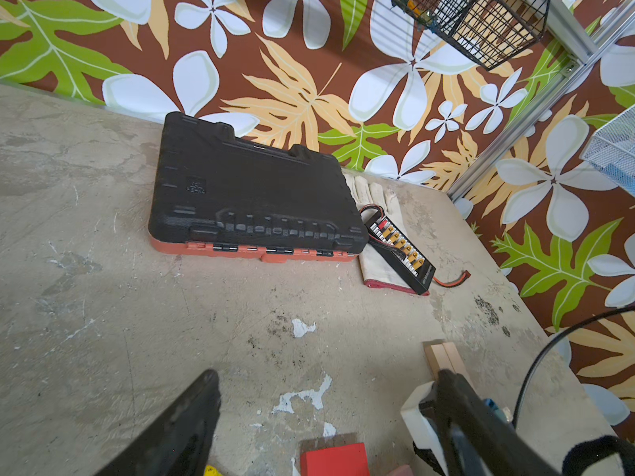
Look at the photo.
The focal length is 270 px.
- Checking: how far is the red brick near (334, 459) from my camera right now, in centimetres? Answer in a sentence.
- It's roughly 23.5 centimeters from the lens.
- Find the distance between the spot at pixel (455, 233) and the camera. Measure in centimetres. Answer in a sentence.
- That's 62.9 centimeters.
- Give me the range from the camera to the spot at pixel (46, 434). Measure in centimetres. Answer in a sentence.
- It's about 18.8 centimeters away.
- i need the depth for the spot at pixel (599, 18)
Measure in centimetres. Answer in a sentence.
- The spot at pixel (599, 18) sits about 50.7 centimeters away.
